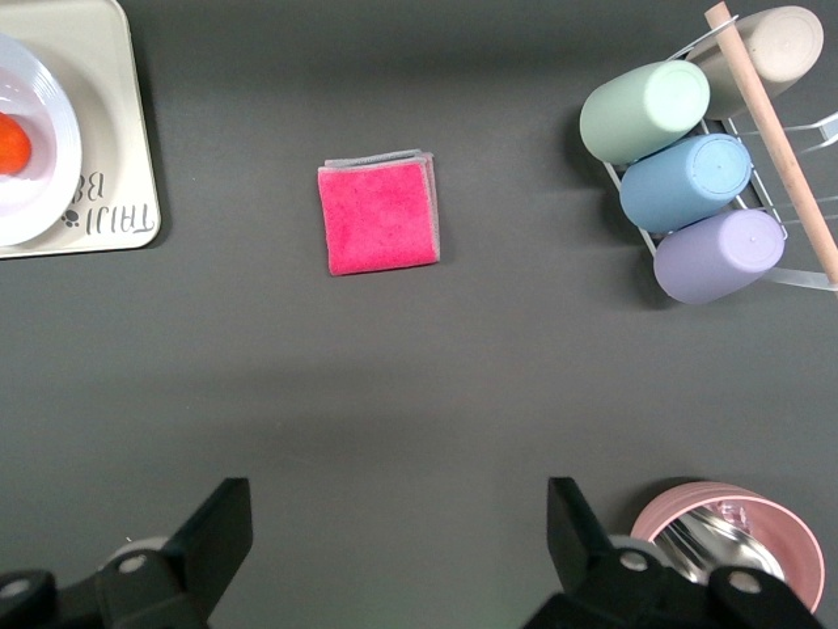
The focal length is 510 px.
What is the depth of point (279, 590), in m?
0.644
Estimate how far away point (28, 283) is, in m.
0.590
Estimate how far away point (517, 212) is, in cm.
54.9
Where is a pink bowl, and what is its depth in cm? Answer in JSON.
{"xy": [794, 548], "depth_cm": 53.7}
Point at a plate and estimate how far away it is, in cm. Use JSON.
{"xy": [46, 182], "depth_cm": 55.4}
